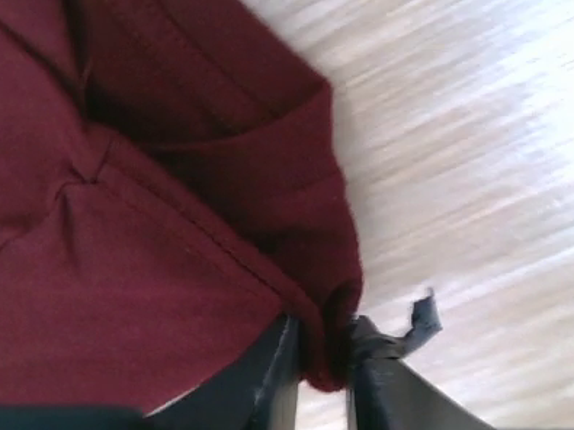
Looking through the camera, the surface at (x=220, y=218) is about 15 cm away.
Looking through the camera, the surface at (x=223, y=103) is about 14 cm away.
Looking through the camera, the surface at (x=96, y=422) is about 3 cm away.
